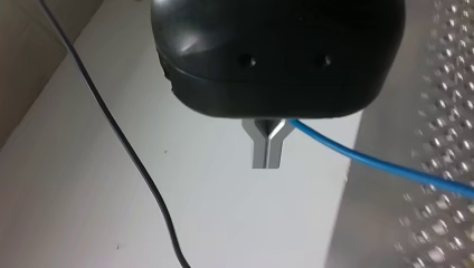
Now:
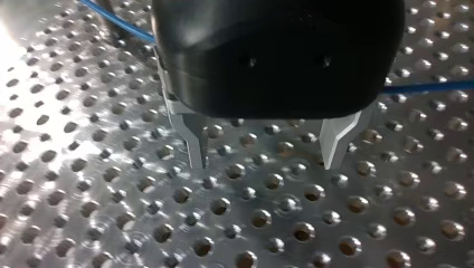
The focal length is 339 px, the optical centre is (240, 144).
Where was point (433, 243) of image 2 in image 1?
out of view
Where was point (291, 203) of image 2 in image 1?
out of view
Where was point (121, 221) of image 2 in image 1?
out of view
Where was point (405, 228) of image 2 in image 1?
out of view
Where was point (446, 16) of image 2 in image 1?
out of view
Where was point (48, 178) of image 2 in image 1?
out of view
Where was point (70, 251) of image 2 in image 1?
out of view
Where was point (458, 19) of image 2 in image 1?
out of view
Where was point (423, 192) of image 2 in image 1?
out of view
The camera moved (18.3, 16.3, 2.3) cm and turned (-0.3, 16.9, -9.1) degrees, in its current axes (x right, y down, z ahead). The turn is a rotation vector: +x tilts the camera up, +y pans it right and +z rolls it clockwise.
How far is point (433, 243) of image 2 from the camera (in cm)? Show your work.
Same point in image 1: out of view, so can't triangulate
Estimated depth ≈ 14.6 cm
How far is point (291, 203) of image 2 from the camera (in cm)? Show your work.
Same point in image 1: out of view, so can't triangulate
Estimated depth ≈ 16.1 cm
